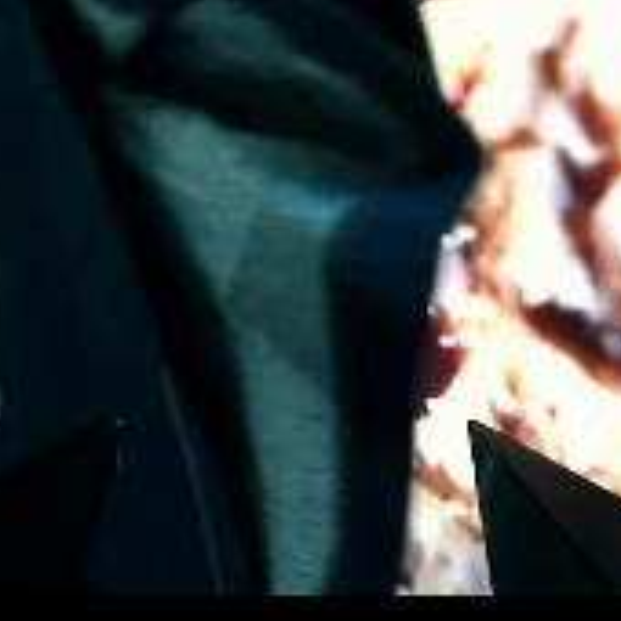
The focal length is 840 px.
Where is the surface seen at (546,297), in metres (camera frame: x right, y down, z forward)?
(0.049, -0.003, 0.179)

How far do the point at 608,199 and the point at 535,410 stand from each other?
0.161ft

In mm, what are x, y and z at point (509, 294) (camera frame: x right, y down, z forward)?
(43, -4, 185)

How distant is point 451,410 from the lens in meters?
0.202

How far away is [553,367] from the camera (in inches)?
7.14

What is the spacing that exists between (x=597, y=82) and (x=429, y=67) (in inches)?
1.48

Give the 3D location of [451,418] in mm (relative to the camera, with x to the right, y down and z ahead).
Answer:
(34, 26, 202)

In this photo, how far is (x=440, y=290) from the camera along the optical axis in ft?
0.645

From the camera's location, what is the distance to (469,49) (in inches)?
7.03

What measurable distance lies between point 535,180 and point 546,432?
0.055 m

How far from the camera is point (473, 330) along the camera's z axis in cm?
19.3

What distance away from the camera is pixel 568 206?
17.2 cm

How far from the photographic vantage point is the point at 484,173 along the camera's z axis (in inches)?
7.19

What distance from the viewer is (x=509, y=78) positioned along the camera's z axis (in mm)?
174

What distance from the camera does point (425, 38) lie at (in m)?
0.184

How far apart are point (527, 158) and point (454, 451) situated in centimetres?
7.2
